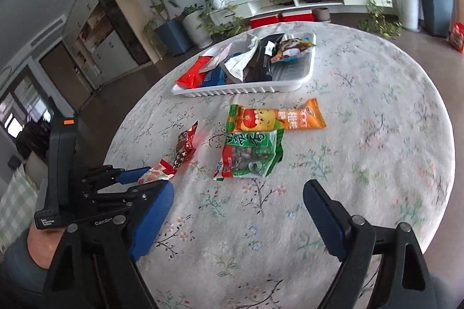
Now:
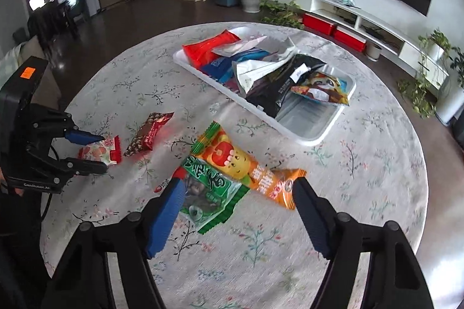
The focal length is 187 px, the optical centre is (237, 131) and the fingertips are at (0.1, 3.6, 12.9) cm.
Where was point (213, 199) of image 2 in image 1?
[263, 152]
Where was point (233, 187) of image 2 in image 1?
[272, 135]
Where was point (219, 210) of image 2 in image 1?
[272, 156]
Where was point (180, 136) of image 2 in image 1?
[211, 133]
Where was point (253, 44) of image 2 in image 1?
[226, 52]
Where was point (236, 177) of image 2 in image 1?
[269, 128]
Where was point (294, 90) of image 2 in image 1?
[274, 60]
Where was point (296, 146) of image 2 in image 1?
[299, 92]
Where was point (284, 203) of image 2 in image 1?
[316, 124]
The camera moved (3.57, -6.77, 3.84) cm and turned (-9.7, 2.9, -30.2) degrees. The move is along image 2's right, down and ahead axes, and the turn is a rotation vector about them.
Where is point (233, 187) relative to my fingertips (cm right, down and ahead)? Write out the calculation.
Match in image 1: (272, 135)
Lens distortion: small
Without the rotation = (272, 135) rotated by (9.7, -2.9, 30.2) degrees = (264, 119)
Shift in y = 119 - 187 = -68 px
Pixels from centre = 119 - 131 = -12 px
Depth = (focal length * move down - pixels from centre * move ahead) / shift = (187 * (-6.77) - (-12) * 3.84) / (-68) = (-1265.99 - (-46.08)) / (-68) = -1219.91 / (-68) = 17.9 cm
Right of the camera = (x - centre x) * depth / focal length = (233 - 237) * 17.9 / 187 = -0.4 cm
Down from the camera = (y - centre y) * depth / focal length = (187 - 131) * 17.9 / 187 = 5.4 cm
Offset = (right, down, depth) - fingertips = (-0.4, 5.4, 17.9) - (0.1, 3.6, 12.9) = (-0.5, 1.8, 5.0) cm
Between the fingers? no
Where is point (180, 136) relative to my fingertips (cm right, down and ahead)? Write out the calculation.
Match in image 1: (211, 133)
Lens distortion: small
Without the rotation = (211, 133) rotated by (9.7, -2.9, 30.2) degrees = (212, 86)
Shift in y = 86 - 136 = -50 px
Pixels from centre = 86 - 131 = -45 px
Depth = (focal length * move down - pixels from centre * move ahead) / shift = (187 * (-6.77) - (-45) * 3.84) / (-50) = (-1265.99 - (-172.8)) / (-50) = -1093.19 / (-50) = 21.9 cm
Right of the camera ≈ -7.0 cm
Down from the camera ≈ 0.5 cm
Offset = (right, down, depth) - fingertips = (-7.0, 0.5, 21.9) - (0.1, 3.6, 12.9) = (-7.1, -3.1, 9.0) cm
Between the fingers? no
